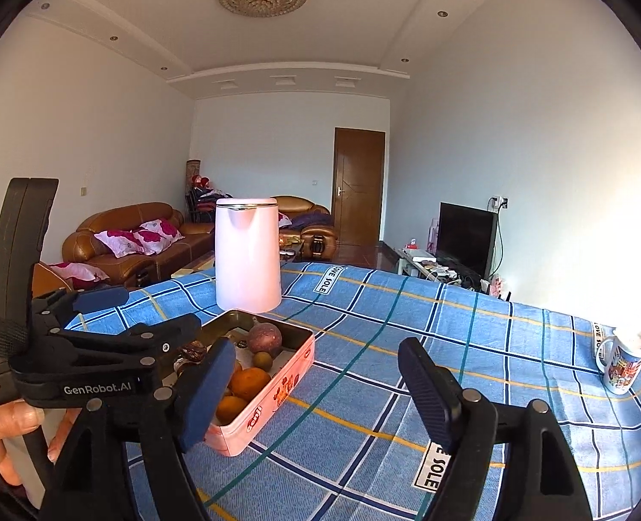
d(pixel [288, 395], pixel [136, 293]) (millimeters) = 390
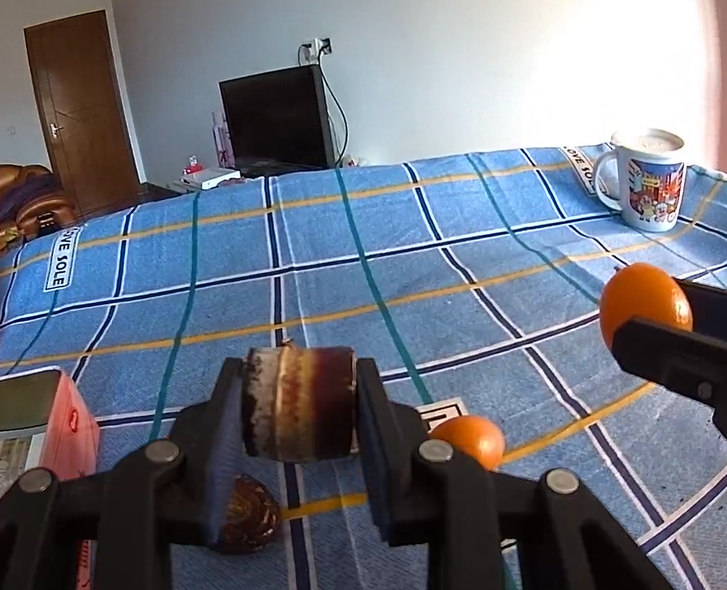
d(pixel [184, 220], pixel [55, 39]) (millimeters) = 4310
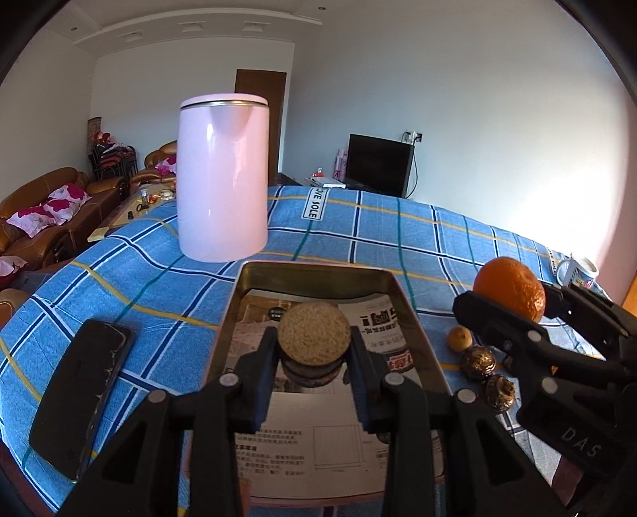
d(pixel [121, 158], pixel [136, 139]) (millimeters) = 587
